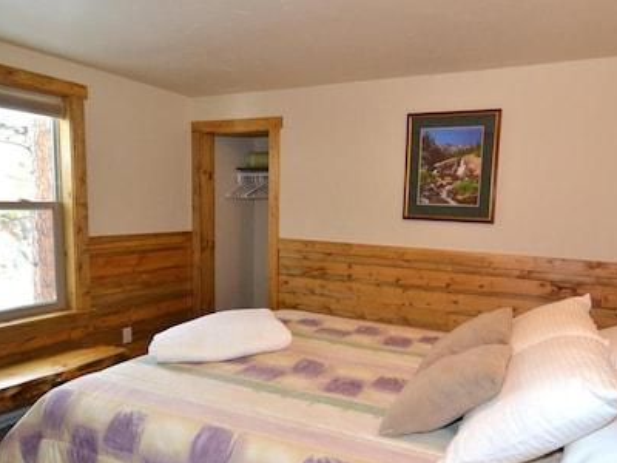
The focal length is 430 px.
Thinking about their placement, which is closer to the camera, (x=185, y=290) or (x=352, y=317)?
(x=352, y=317)

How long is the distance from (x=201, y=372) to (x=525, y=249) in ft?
7.27

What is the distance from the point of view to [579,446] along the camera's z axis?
3.20ft

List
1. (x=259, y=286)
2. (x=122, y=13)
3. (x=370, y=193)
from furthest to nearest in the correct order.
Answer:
(x=259, y=286), (x=370, y=193), (x=122, y=13)

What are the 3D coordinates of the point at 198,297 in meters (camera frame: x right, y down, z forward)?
(-1.03, 0.64, 4.24)

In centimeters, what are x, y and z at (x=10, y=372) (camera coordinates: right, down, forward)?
(-175, 85, 273)

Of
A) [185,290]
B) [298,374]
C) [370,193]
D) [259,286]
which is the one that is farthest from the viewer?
[259,286]

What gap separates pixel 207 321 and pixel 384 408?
1.02 m

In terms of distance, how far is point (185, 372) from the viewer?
183 centimetres

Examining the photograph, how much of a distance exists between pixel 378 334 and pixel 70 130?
8.39ft

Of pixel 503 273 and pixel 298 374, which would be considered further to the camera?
pixel 503 273

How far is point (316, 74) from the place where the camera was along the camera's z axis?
331 cm

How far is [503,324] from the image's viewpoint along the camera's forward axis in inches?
64.1

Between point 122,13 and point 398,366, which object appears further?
point 122,13

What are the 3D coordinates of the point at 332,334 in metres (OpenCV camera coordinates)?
(0.14, 0.56, 2.32)

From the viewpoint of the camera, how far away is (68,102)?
3278 millimetres

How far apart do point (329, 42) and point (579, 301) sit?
6.41 ft

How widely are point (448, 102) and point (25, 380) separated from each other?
318 cm

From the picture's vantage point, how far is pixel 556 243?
2.72 m

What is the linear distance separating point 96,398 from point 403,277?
2.25 m

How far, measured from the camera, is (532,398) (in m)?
1.03

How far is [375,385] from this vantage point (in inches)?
65.6

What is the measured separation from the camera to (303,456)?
1219 mm
